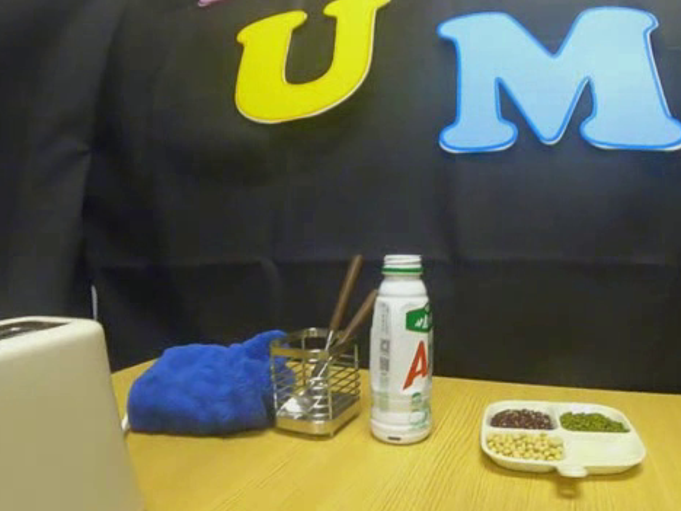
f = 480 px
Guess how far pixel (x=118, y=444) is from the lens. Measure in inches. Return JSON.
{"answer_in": 10.3}

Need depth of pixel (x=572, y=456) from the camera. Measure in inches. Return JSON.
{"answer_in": 13.4}

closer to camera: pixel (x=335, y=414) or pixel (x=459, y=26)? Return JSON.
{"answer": "pixel (x=335, y=414)"}

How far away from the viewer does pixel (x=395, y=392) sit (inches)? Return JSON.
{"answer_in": 17.0}

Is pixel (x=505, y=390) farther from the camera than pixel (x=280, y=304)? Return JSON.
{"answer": false}

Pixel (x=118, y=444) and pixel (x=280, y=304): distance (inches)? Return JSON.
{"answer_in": 20.5}

